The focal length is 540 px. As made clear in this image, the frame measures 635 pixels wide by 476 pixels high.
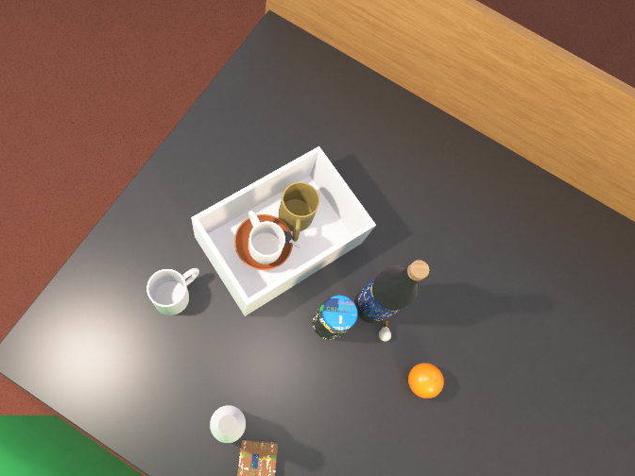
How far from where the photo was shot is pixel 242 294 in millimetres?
993

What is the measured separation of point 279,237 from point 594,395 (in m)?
0.733

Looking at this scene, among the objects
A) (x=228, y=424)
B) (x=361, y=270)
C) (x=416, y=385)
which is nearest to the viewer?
(x=228, y=424)

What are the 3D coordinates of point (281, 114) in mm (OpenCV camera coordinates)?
(-85, -287, 1259)

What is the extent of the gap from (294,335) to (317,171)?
0.351m

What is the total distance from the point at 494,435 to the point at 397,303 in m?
0.382

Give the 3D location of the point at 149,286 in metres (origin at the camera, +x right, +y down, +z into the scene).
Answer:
(-0.319, 0.092, 1.011)

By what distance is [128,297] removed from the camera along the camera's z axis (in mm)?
1074

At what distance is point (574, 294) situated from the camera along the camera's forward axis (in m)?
1.232

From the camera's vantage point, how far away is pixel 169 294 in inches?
42.74

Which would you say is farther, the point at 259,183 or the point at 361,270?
the point at 361,270

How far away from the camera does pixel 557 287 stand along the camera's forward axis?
1231mm

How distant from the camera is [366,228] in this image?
1073mm

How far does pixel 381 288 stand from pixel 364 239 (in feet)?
0.713

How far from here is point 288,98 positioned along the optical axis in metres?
1.275

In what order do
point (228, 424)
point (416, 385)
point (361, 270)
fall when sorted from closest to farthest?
point (228, 424)
point (416, 385)
point (361, 270)

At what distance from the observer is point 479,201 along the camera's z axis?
1.268 m

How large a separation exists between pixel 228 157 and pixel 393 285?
1.639 ft

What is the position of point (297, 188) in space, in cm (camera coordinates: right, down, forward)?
(-4.3, -10.4, 113.3)

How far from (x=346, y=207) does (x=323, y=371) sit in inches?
13.32

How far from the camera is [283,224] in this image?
3.718 feet

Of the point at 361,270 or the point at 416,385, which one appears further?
the point at 361,270
